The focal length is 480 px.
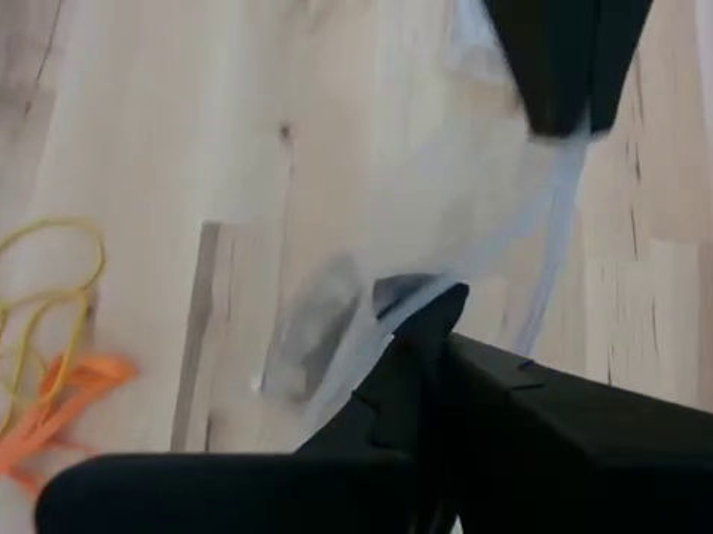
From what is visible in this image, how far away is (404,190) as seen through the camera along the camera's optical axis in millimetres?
277

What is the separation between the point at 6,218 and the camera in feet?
0.84

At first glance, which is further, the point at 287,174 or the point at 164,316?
the point at 287,174

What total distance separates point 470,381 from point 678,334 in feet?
0.87

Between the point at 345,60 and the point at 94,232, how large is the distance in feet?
0.57

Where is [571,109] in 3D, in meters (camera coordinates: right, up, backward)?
(0.036, 0.027, -0.080)

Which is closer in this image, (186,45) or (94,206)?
(94,206)

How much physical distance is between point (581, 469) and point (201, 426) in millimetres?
231

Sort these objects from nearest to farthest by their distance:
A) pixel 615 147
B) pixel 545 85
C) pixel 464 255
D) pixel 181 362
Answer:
1. pixel 545 85
2. pixel 181 362
3. pixel 464 255
4. pixel 615 147

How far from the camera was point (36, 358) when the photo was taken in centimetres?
24.1

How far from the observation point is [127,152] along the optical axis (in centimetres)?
26.9

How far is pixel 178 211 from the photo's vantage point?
26.4 cm

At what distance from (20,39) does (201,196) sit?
0.461ft

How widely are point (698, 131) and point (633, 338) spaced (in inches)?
5.83

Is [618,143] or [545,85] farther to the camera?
[618,143]

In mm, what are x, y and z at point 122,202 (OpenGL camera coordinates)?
(-126, 35, -262)

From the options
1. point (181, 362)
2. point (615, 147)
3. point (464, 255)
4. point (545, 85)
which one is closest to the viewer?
point (545, 85)

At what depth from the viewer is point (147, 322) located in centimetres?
25.0

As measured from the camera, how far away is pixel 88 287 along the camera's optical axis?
25.1cm

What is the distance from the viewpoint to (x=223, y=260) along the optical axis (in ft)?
0.85

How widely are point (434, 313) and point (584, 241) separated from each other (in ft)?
0.72

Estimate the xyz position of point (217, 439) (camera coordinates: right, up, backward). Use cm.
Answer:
(-6.9, -8.6, -24.1)

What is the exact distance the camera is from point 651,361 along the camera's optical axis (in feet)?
0.88
